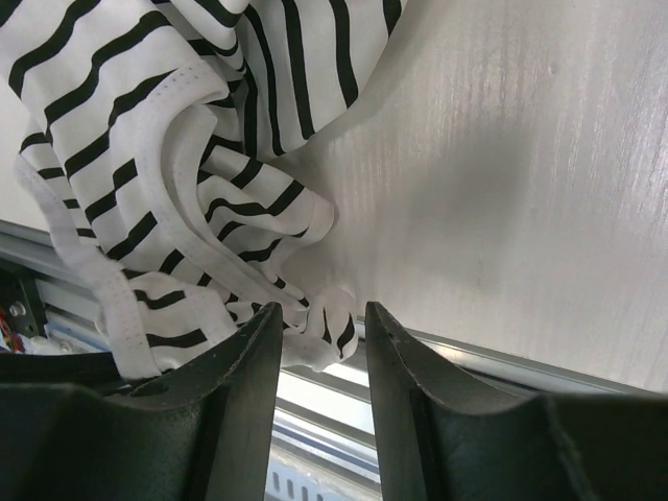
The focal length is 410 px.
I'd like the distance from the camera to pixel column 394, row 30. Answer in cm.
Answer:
13.9
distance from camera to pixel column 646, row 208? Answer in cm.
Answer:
12.3
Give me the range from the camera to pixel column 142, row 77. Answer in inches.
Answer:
5.2
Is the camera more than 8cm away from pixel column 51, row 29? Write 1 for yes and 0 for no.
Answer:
1
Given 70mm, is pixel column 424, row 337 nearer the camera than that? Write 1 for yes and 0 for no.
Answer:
0
